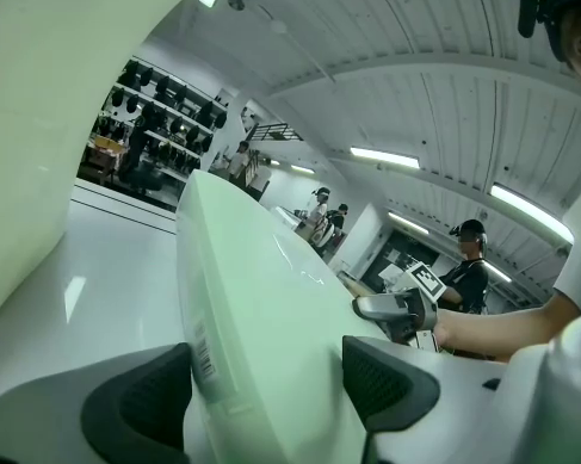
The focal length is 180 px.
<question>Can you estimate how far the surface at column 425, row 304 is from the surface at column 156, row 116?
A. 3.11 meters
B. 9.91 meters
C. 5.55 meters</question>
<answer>A</answer>
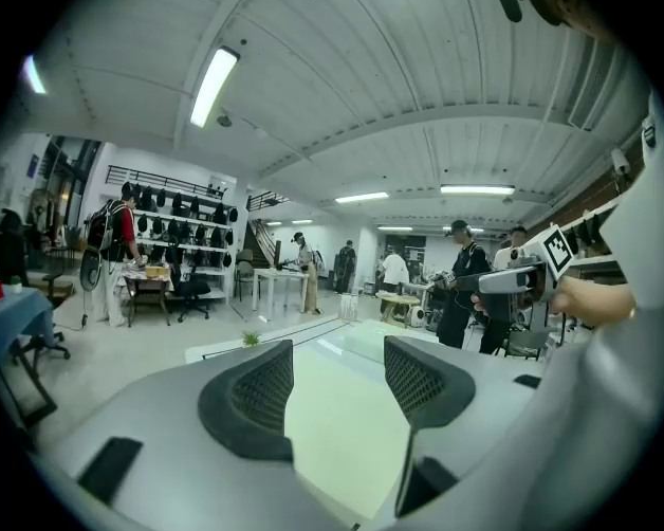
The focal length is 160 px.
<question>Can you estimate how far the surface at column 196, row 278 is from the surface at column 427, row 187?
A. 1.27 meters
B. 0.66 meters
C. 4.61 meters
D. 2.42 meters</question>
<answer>C</answer>
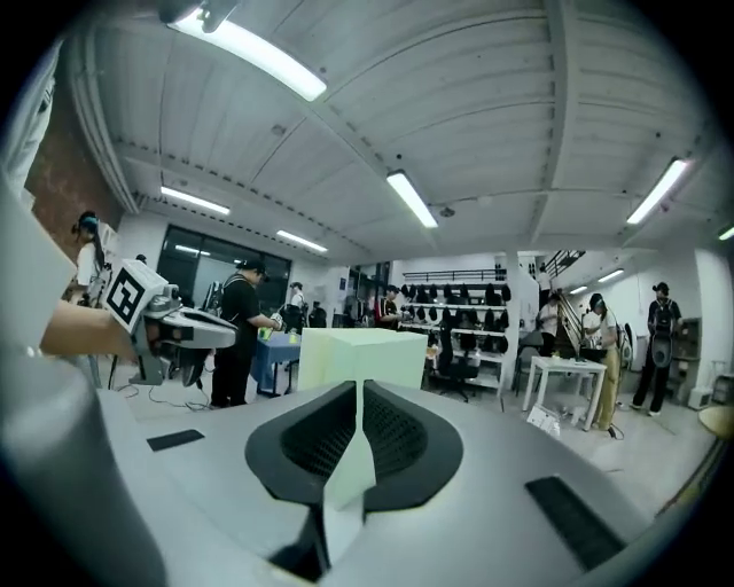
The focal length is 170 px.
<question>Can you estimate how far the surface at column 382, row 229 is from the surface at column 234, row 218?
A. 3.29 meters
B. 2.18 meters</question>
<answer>A</answer>
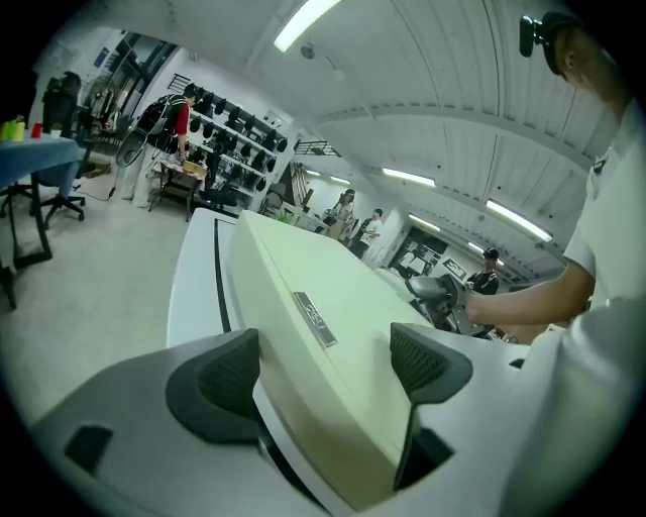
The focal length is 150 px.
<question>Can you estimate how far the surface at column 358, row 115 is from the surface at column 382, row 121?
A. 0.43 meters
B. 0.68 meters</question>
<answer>A</answer>
